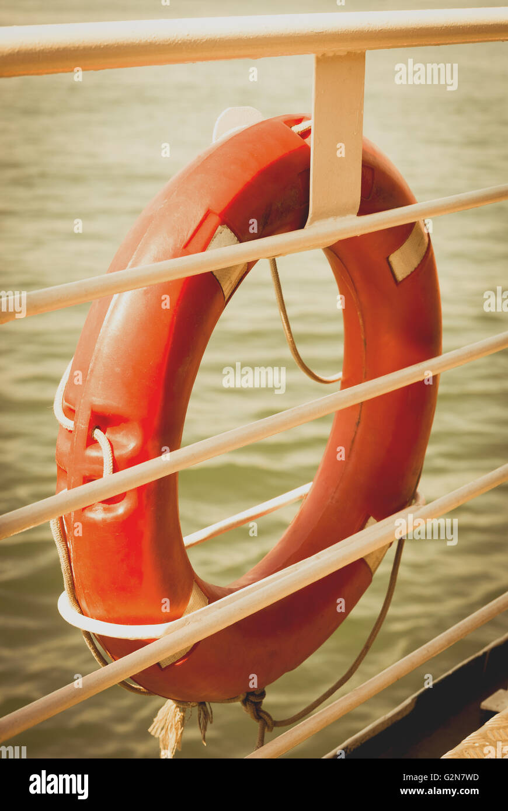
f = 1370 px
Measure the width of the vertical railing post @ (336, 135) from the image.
Around 6 centimeters
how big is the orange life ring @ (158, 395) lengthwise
Around 73 centimeters
